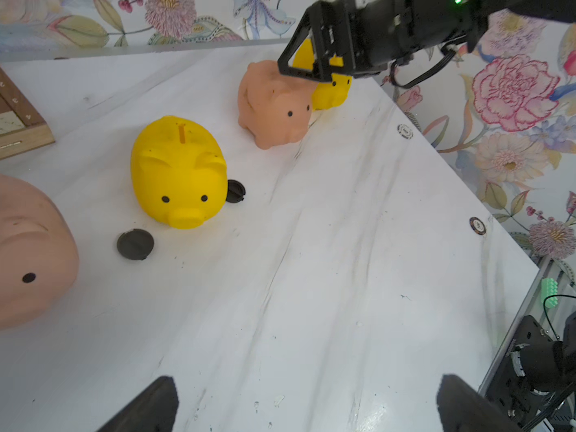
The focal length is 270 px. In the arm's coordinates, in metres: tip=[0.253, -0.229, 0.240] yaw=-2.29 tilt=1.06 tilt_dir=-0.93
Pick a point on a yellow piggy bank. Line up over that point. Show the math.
Yellow piggy bank: at (178, 164)
Where the gripper would land: (231, 408)
Error right in the image ≈ -0.089 m
Error up in the image ≈ 0.190 m
Image right, in the arm's axes = (cos(yaw), sin(yaw)) = (cos(-2.29), sin(-2.29)) = (-0.659, -0.752)
Image up, in the arm's axes = (-sin(yaw), cos(yaw)) = (0.752, -0.659)
Move = error right × image right + error up × image up = -0.089 × (-0.659, -0.752) + 0.190 × (0.752, -0.659) = (0.202, -0.058) m
Target = tip + move = (0.253, -0.229) + (0.202, -0.058) = (0.455, -0.287) m
Length of the move = √(0.202² + (-0.058)²) = 0.210 m
Lined up to begin with (within 0.02 m)? 0.210 ≥ 0.02, so no
